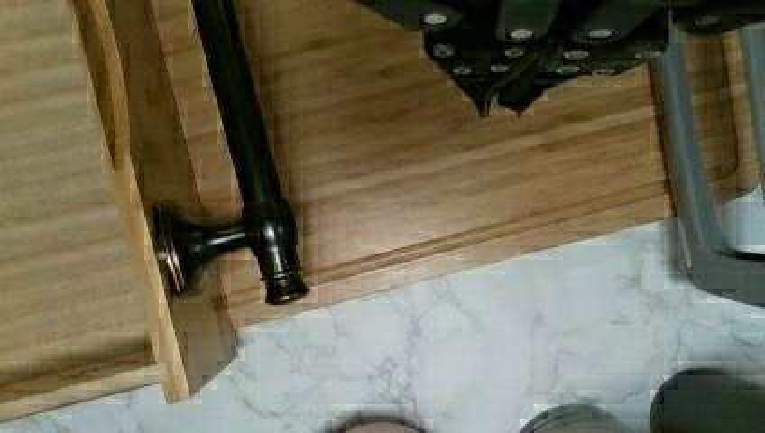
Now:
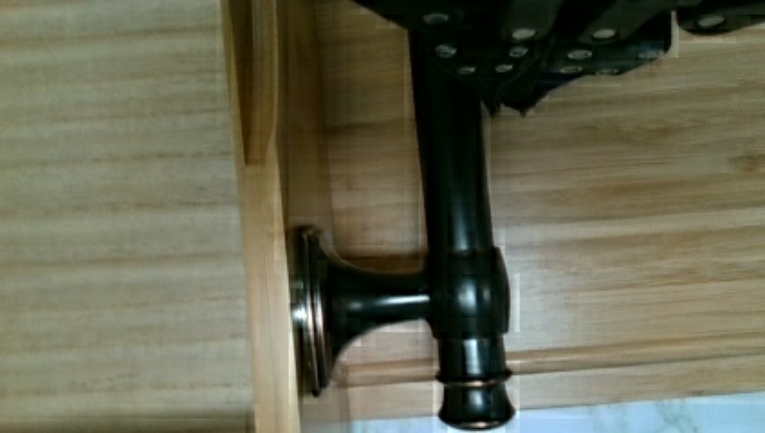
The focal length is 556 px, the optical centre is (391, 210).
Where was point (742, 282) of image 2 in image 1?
[461, 199]
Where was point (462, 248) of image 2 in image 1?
[261, 201]
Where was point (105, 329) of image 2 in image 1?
[55, 296]
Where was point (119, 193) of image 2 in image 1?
[49, 205]
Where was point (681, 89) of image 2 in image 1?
[407, 83]
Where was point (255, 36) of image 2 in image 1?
[110, 98]
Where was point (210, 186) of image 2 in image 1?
[110, 191]
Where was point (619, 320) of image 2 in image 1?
[391, 235]
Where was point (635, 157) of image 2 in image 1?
[386, 131]
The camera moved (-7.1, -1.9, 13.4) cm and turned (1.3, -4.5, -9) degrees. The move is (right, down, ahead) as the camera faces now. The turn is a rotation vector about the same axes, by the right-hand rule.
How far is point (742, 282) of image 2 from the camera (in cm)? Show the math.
Match in image 1: (461, 199)
Lens distortion: small
Corrected for the turn = (461, 199) rotated by (-1.3, 4.5, 9) degrees = (506, 226)
Shift in x = 506 − 742 = -236 px
Pixels from centre = 506 − 391 = 115 px
Depth = (focal length × move right − pixels from centre × move ahead) ÷ shift = (556 × (-7.1) − 115 × 13.4) ÷ (-236) = (-3947.6 − 1541) ÷ (-236) = -5488.6 ÷ (-236) = 23.3 cm
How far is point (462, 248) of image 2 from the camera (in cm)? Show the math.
Match in image 1: (261, 201)
Lens distortion: small
Corrected for the turn = (261, 201) rotated by (-1.3, 4.5, 9) degrees = (308, 197)
Shift in x = 308 − 462 = -154 px
Pixels from centre = 308 − 391 = -83 px
Depth = (focal length × move right − pixels from centre × move ahead) ÷ shift = (556 × (-7.1) − (-83) × 13.4) ÷ (-154) = (-3947.6 − (-1112.2)) ÷ (-154) = -2835.4 ÷ (-154) = 18.4 cm
